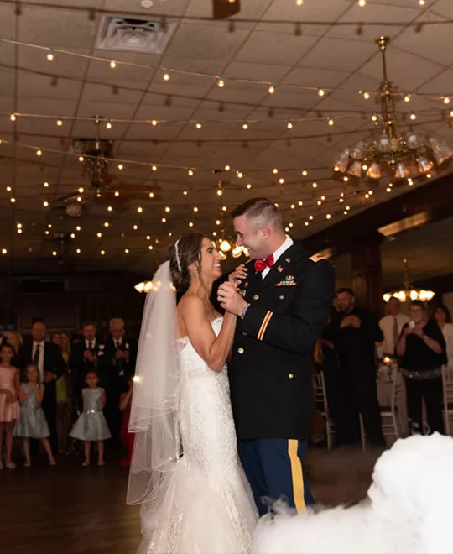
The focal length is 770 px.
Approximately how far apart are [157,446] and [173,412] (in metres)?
0.16

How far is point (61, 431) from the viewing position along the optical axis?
9.40 metres

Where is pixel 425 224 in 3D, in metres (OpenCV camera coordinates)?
(2.64, -0.69, 10.17)

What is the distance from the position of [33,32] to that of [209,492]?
375 cm

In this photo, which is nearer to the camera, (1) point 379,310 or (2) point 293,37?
(2) point 293,37

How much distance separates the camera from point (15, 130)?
7.52 m

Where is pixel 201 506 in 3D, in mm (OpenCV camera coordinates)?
(-95, 881, 2951)

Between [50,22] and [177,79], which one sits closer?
[50,22]

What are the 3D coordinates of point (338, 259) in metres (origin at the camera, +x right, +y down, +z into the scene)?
(2.15, -0.33, 14.74)

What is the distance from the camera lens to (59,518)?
486cm

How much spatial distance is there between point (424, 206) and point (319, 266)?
735 cm

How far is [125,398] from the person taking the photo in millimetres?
8336

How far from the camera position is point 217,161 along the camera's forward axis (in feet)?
28.6

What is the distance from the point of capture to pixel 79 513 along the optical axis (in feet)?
16.4

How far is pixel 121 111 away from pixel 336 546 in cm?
632

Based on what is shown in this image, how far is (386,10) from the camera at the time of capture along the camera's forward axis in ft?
17.4

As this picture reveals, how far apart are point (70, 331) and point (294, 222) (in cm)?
811

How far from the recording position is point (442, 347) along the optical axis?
291 inches

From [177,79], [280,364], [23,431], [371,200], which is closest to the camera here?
[280,364]

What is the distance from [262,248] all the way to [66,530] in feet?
8.30

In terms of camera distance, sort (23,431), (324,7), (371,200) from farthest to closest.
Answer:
(371,200), (23,431), (324,7)

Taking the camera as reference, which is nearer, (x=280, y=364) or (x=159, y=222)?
(x=280, y=364)

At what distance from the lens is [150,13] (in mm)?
5230
